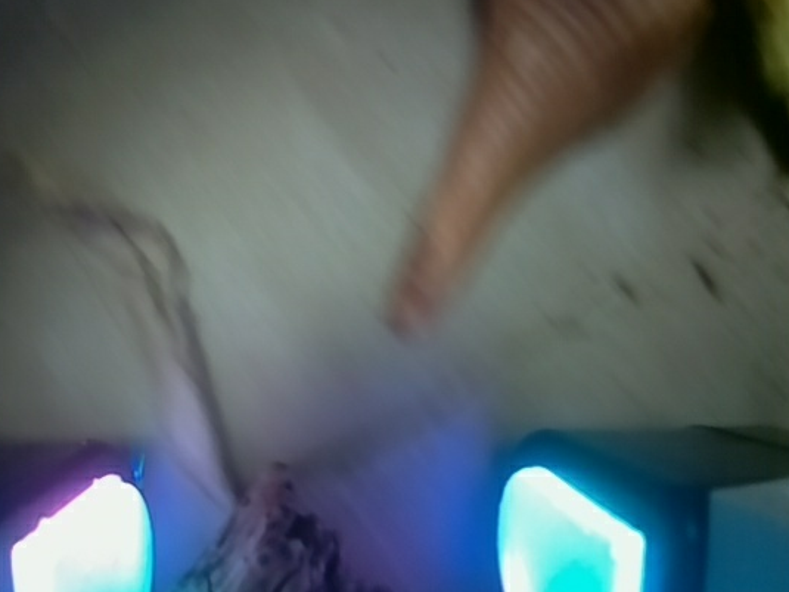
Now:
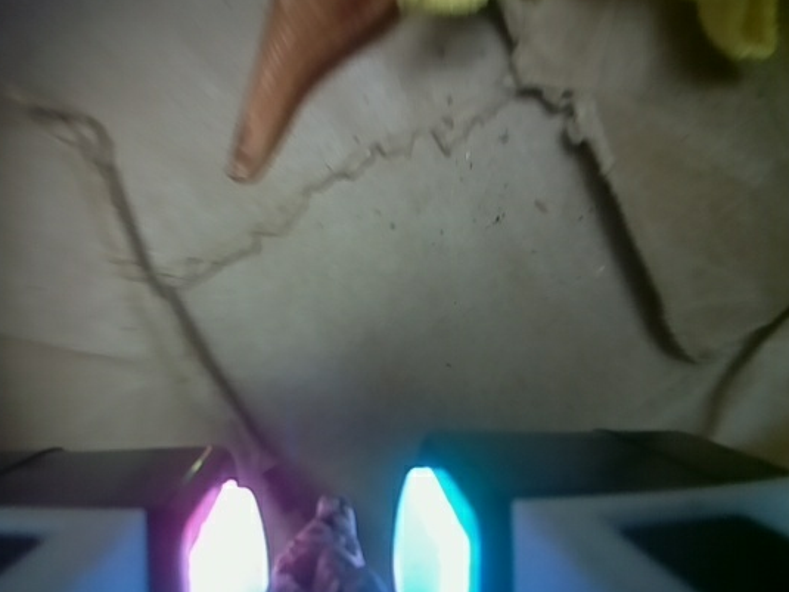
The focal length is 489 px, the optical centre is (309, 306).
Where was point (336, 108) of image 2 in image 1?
[557, 221]
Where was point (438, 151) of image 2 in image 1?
[702, 287]
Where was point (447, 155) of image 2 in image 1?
[714, 294]
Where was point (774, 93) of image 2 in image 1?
out of view
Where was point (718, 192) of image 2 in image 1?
out of view
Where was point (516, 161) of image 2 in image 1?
out of view
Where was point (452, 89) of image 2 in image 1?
[713, 199]
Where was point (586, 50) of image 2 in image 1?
out of view
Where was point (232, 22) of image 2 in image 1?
[395, 85]
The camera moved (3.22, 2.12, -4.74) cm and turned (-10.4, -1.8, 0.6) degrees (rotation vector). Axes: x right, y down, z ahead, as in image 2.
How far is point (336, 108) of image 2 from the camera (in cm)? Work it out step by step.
In image 1: (557, 221)
Lens distortion: small
With the camera's turn undone = (557, 221) rotated by (10.4, 1.8, -0.6) degrees = (589, 120)
Disparity in x = 589 - 336 = 253 px
Pixels from centre = 589 - 309 = 280 px
Depth = (focal length * move right - pixels from centre * move ahead) / disparity = (489 * 3.22 - 280 * (-4.74)) / 253 = (1574.58 - (-1327.2)) / 253 = 2901.78 / 253 = 11.5 cm
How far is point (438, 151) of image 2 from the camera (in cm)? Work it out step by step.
In image 1: (702, 287)
Lens distortion: too large to triangulate
Depth by eye: about 11.5 cm
